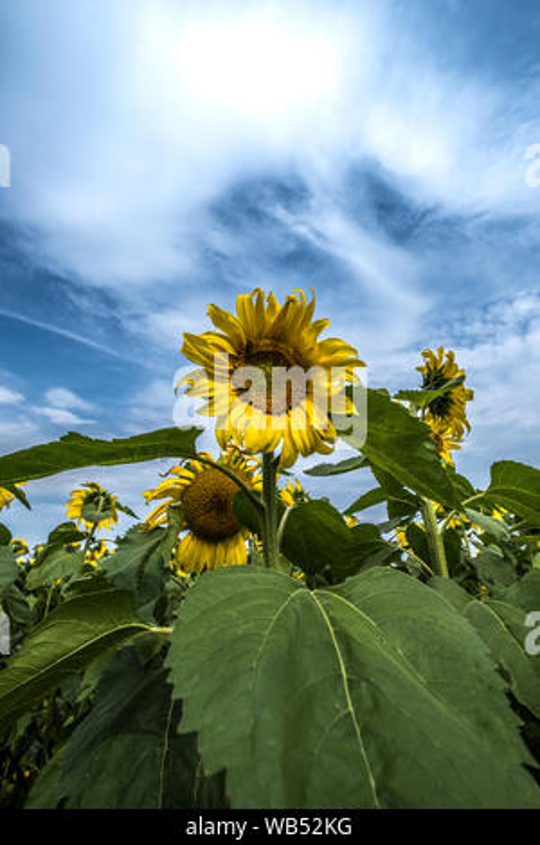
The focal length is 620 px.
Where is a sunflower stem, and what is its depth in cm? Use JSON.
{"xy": [270, 511], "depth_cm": 86.3}
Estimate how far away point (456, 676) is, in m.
0.592
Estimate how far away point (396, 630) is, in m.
0.649
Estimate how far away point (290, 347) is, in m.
1.003
